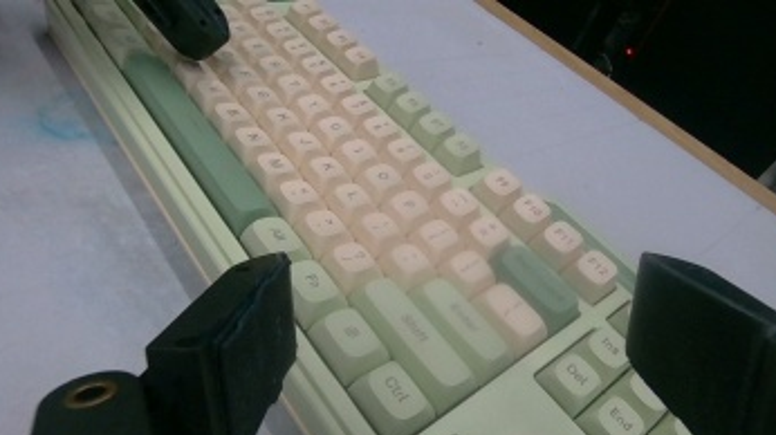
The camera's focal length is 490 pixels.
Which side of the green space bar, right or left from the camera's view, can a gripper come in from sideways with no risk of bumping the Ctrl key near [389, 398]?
left

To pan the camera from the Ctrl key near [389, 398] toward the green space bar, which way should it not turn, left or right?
right

